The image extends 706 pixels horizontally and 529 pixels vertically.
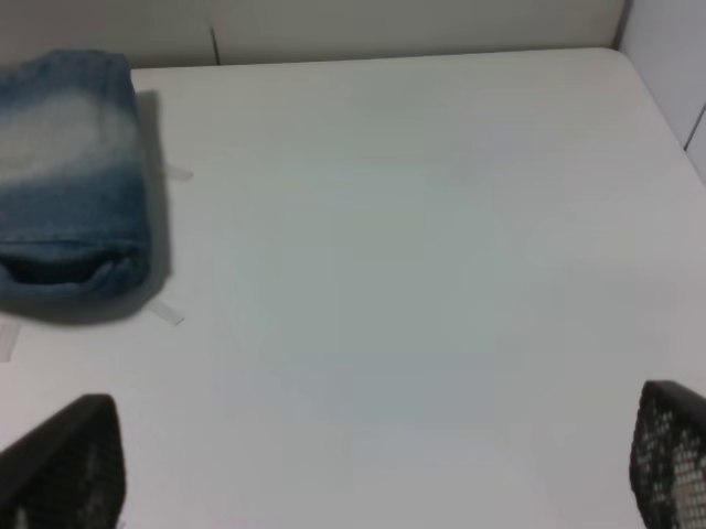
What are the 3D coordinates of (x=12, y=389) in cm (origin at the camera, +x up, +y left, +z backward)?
(-7.8, 21.5, -42.6)

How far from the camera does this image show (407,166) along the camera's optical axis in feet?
1.861

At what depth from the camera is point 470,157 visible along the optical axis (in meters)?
0.576

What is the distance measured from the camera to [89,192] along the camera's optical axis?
48.9cm

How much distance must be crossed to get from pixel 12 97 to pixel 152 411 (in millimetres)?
316

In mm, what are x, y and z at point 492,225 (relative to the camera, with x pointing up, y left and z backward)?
(31, -106, -520)

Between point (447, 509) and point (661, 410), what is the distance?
0.295m

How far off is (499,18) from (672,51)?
0.536 ft

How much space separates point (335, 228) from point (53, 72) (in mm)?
274

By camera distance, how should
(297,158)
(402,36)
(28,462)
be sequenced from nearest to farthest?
(28,462)
(297,158)
(402,36)

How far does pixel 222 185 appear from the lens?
552 mm

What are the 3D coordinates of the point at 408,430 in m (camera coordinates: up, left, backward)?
(-0.100, -0.032, -0.405)

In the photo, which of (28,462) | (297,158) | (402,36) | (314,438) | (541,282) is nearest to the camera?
(28,462)

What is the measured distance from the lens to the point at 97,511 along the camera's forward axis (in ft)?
0.319

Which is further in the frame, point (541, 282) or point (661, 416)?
point (541, 282)

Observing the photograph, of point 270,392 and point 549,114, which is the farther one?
point 549,114

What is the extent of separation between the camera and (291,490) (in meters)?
0.381

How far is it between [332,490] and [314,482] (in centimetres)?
1.1

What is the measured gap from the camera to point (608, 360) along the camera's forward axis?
437 millimetres

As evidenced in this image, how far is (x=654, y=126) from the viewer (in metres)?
0.601

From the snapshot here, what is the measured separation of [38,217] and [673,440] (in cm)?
46.7

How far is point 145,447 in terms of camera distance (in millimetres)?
399

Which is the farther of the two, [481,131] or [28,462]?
[481,131]
